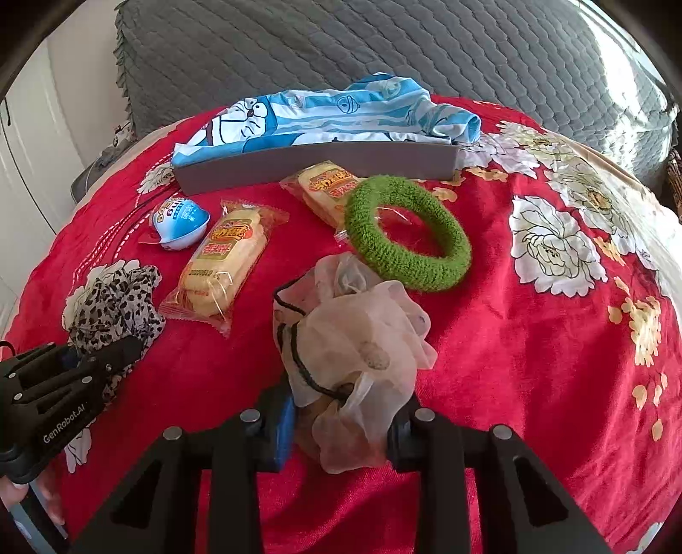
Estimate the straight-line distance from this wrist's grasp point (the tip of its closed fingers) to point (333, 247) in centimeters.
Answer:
8.2

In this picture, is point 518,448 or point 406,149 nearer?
point 518,448

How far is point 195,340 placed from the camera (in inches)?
5.57

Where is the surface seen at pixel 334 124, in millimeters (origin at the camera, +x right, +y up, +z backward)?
(-6, 239, -304)

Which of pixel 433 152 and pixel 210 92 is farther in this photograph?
pixel 210 92

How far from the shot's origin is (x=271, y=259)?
0.172 metres

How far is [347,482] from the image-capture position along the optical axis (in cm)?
9.1

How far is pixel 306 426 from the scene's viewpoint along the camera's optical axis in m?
0.087

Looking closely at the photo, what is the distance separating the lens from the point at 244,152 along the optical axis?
213 mm

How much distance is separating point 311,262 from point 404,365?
107 mm

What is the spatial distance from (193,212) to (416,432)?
0.216 meters

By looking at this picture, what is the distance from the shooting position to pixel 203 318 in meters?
0.145

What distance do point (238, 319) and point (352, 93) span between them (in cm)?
37.6

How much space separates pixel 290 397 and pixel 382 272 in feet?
0.239

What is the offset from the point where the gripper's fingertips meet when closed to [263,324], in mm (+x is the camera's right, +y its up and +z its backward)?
(-44, 21, -14)

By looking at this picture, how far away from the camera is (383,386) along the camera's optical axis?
0.248 ft

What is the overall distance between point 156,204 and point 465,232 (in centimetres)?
32.7

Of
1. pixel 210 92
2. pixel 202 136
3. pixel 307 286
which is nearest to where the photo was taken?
pixel 307 286

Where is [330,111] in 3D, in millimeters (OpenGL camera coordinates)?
(-15, 300, -343)

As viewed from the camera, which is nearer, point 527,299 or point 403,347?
point 403,347

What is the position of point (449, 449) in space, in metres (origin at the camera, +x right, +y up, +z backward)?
(0.030, -0.041, -0.058)

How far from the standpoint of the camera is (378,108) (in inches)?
12.72

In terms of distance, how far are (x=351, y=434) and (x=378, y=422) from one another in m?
0.010

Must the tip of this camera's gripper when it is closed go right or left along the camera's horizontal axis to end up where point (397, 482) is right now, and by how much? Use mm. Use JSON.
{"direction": "right", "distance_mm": 24}

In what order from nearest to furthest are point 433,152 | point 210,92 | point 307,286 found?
point 307,286 → point 433,152 → point 210,92

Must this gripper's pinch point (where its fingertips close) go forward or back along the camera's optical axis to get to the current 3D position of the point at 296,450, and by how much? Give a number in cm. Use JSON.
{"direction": "back", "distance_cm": 2.4}

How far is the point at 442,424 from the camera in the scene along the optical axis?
2.69 inches
